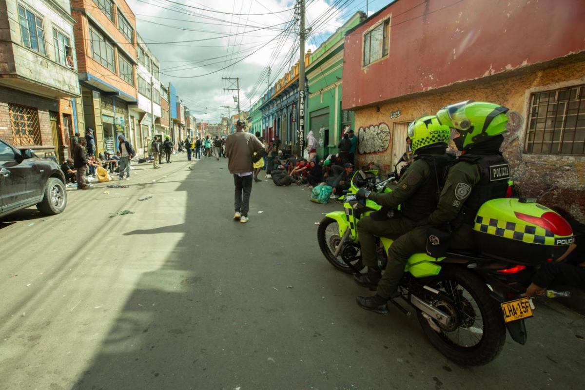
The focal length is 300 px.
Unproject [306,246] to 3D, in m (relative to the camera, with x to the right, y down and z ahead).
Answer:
(0.22, 0.79, 4.62)

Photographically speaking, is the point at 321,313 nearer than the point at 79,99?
Yes

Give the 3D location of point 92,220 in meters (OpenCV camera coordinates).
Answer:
(-3.89, 0.49, 5.87)

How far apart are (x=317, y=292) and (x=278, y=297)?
42cm

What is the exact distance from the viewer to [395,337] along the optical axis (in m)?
2.53

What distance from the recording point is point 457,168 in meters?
2.09

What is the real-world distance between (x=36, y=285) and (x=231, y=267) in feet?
6.80

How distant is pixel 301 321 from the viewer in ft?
8.85

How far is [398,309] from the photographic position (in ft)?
9.64

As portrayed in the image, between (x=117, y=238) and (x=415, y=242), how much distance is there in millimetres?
4541

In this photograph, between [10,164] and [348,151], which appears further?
[348,151]

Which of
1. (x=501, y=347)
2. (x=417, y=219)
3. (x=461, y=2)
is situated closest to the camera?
(x=501, y=347)

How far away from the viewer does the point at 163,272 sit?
361 cm

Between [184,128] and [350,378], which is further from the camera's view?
[184,128]

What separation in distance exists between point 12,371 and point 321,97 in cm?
1525

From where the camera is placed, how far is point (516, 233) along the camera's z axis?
1.81 metres

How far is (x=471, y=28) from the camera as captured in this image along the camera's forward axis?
6.18 m

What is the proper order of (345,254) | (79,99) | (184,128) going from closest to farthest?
1. (345,254)
2. (79,99)
3. (184,128)

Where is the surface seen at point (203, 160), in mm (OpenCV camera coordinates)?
(-6786, -2622, 22953)

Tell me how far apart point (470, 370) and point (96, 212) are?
7057 millimetres

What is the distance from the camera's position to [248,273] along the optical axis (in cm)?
363

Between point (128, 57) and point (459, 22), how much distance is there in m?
24.1

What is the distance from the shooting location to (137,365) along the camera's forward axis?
2121 millimetres
